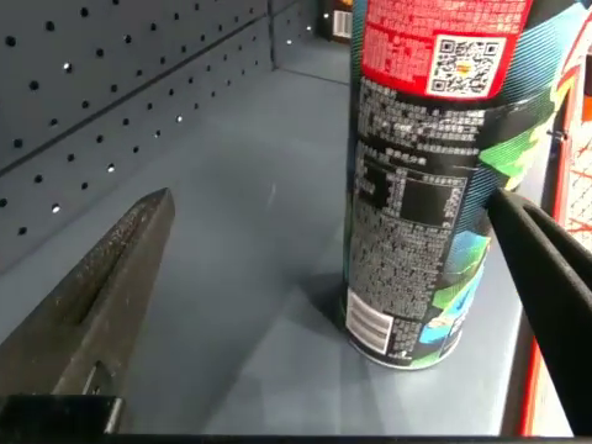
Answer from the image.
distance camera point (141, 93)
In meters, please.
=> 0.300 m
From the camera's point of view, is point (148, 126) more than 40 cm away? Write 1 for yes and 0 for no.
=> 0
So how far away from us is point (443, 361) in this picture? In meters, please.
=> 0.205 m
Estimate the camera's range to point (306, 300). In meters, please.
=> 0.229 m
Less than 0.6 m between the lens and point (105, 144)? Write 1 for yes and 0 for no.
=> 1
